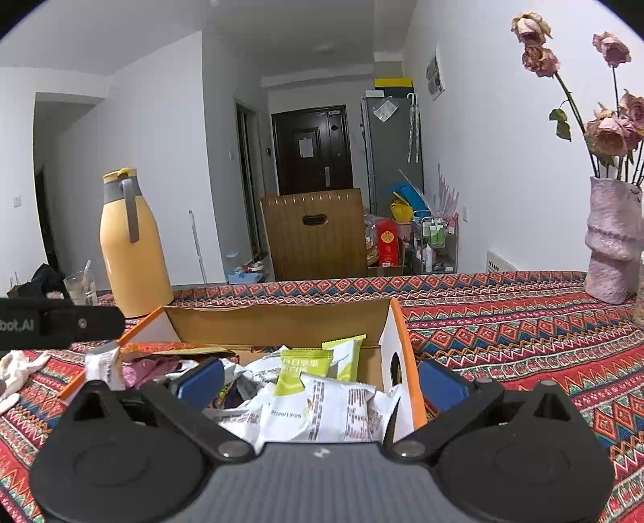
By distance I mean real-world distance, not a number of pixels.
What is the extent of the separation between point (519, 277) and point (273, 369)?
20.83 inches

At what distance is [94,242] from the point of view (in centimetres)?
284.5

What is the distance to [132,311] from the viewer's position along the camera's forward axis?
21.13 inches

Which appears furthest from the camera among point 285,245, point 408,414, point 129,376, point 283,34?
point 283,34

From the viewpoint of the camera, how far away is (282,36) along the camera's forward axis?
8.192 feet

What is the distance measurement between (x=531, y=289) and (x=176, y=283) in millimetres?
3141

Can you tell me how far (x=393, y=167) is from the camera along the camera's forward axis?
2.727 m

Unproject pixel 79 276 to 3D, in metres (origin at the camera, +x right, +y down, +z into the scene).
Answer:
(-0.593, -0.034, 0.552)

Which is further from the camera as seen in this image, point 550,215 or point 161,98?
point 161,98

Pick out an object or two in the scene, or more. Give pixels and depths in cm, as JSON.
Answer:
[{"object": "snack packets", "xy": [322, 406], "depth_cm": 21.2}]

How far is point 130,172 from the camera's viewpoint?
48.6 centimetres

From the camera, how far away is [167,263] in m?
2.852

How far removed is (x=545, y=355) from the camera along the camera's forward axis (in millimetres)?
300

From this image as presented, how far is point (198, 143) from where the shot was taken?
2.378m

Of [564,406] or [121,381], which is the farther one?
[121,381]

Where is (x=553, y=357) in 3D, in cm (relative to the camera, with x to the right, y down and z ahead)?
(29.4, 8.6, 29.2)

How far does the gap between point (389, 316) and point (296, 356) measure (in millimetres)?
121

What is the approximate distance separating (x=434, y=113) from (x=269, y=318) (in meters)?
2.350
